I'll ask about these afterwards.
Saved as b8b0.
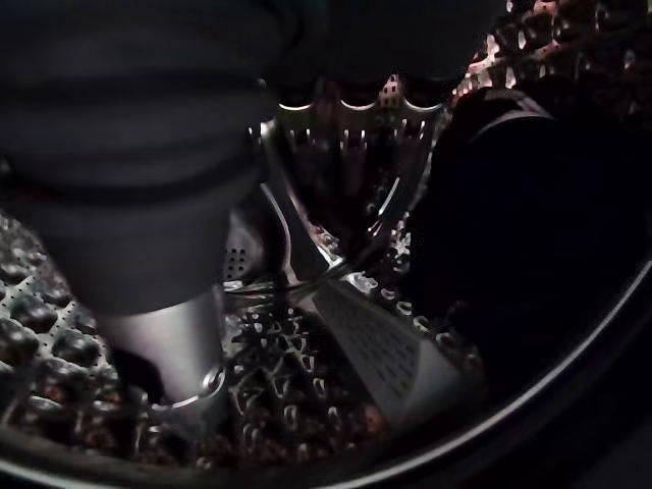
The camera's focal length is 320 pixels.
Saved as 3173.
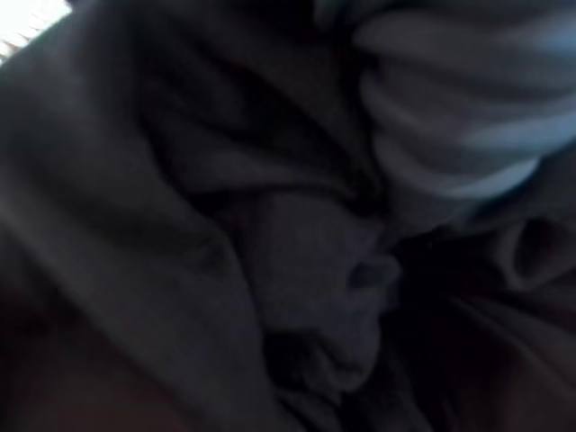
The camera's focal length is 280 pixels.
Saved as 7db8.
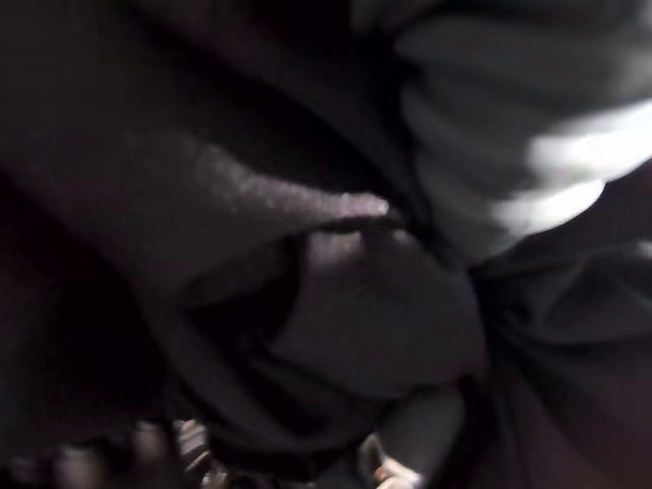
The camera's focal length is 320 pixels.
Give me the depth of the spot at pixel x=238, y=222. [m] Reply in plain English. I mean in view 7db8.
The photo places the spot at pixel x=238, y=222 at a depth of 0.066 m.
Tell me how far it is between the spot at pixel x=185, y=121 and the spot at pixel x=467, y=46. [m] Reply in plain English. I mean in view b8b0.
Between the spot at pixel x=185, y=121 and the spot at pixel x=467, y=46, the distance is 0.071 m.
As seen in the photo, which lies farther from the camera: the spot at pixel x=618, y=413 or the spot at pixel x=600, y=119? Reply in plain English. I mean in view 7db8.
Of the spot at pixel x=618, y=413 and the spot at pixel x=600, y=119, the one with the larger depth is the spot at pixel x=618, y=413.
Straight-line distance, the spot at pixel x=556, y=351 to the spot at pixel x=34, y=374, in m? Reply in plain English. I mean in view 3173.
Measured in 3D, the distance from the spot at pixel x=556, y=351 to the spot at pixel x=34, y=374 is 0.154 m.
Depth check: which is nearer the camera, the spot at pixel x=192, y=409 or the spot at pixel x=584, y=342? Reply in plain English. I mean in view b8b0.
Looking at the spot at pixel x=192, y=409 and the spot at pixel x=584, y=342, the camera sits closer to the spot at pixel x=192, y=409.
